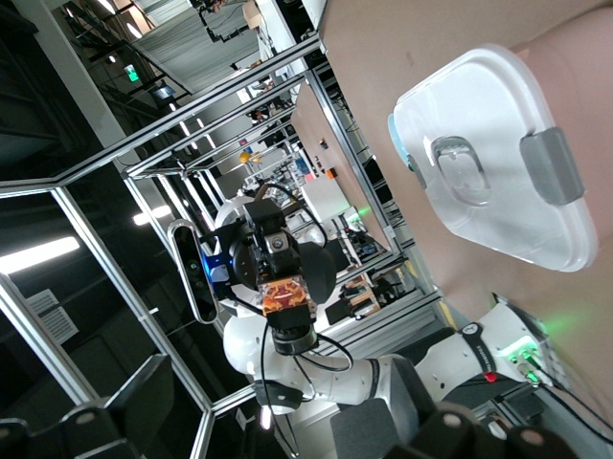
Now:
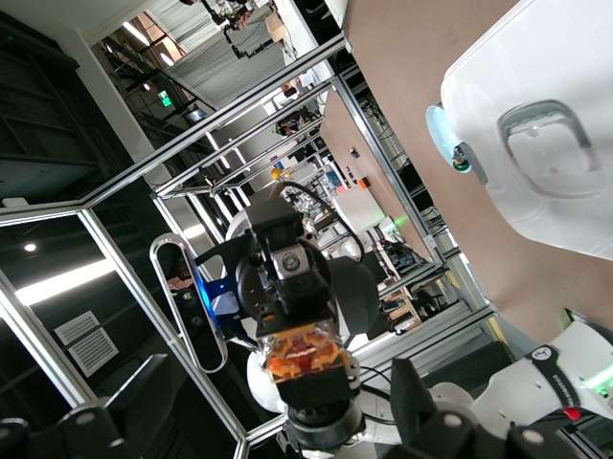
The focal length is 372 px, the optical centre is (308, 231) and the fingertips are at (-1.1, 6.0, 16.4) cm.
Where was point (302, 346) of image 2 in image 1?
[283, 292]
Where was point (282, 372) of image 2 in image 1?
[271, 306]
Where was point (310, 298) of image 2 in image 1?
[289, 265]
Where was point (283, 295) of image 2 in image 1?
[273, 262]
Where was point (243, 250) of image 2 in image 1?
[236, 233]
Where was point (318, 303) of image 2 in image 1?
[294, 267]
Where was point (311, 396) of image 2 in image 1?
[287, 321]
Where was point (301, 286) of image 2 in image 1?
[283, 258]
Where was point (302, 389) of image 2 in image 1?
[282, 317]
